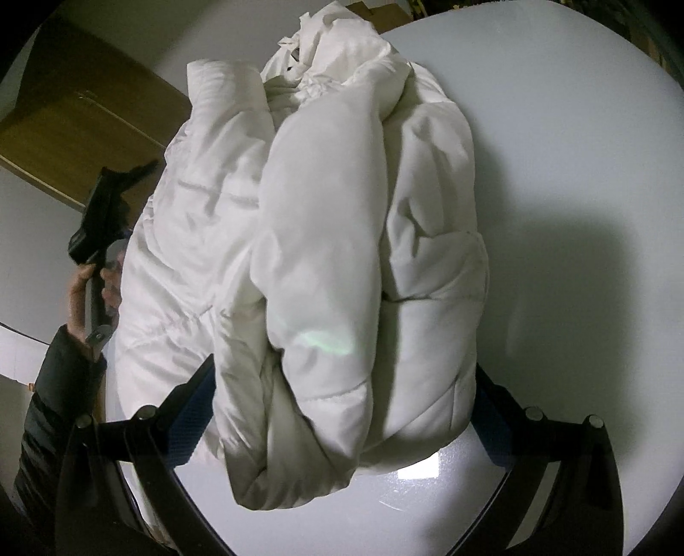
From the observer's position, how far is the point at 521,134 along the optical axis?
3.53 inches

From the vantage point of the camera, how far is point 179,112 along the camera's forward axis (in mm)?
1166

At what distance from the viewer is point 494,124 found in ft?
0.324

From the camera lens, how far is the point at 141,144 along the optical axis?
90.1 centimetres

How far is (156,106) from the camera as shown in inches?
39.47

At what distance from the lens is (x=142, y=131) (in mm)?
906

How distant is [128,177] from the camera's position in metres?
0.194

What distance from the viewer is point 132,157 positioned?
0.851 meters
